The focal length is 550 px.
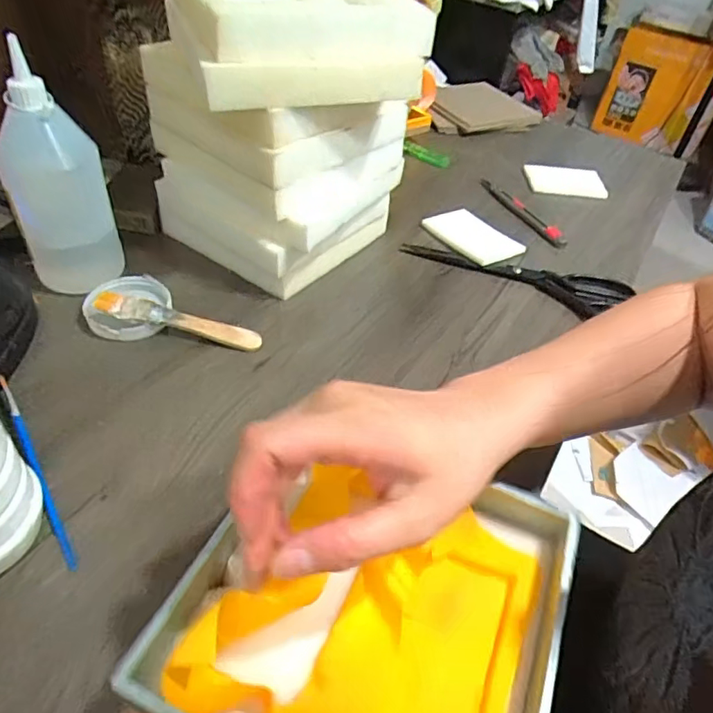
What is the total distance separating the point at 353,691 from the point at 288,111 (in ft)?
1.257

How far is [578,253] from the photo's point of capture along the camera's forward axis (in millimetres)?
625

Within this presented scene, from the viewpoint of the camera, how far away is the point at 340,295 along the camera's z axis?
1.760ft

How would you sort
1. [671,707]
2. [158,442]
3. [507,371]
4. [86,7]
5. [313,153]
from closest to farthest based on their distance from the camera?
1. [671,707]
2. [507,371]
3. [158,442]
4. [313,153]
5. [86,7]

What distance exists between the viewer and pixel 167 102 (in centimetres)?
48.4

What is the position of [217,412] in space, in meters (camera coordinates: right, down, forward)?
(-0.109, 0.044, 0.431)

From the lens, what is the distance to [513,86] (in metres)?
1.492

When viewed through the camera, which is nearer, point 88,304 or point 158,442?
point 158,442

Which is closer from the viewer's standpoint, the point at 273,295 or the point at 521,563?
the point at 521,563

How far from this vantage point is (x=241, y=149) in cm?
44.6

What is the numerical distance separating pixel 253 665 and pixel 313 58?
15.49 inches

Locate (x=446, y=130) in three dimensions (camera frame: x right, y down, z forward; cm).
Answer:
(13.8, -34.8, 84.3)

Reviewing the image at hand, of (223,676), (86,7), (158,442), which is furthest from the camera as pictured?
(86,7)

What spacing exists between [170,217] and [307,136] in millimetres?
194

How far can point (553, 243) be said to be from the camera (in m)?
0.636

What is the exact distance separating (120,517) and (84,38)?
475 mm

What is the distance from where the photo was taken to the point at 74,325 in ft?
1.571

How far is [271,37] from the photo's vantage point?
1.259ft

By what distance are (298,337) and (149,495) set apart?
7.21 inches

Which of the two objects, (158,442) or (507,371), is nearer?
(507,371)

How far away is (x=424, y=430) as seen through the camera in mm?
236

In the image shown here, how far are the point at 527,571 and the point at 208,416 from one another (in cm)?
25.4

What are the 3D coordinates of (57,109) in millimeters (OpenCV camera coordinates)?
(-227, -188, 417)
